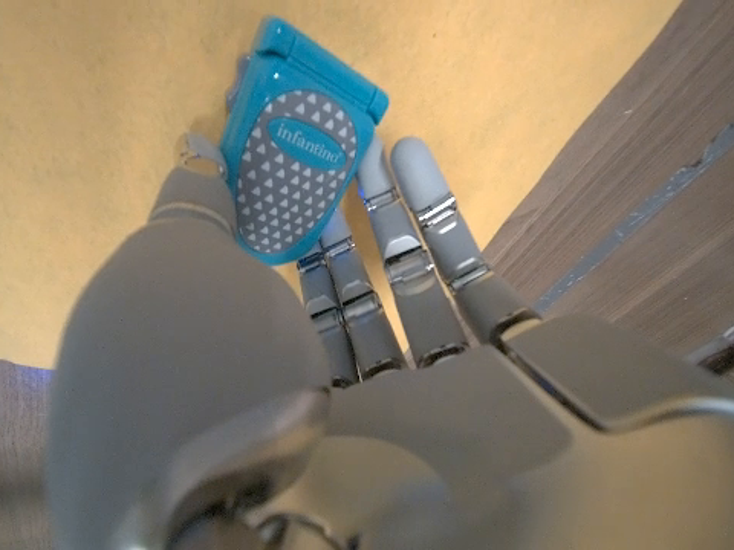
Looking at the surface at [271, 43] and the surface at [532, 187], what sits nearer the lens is the surface at [271, 43].
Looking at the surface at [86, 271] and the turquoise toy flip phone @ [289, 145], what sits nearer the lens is the turquoise toy flip phone @ [289, 145].
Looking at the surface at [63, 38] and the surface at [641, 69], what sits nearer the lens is the surface at [63, 38].
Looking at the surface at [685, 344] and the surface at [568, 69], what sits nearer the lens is the surface at [568, 69].
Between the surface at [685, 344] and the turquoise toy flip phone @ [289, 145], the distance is 46.4 centimetres.
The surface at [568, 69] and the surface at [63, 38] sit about 20.6 centimetres from each other.
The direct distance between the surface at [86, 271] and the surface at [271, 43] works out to 14.2 centimetres.
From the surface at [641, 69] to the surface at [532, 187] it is 6.2 centimetres.
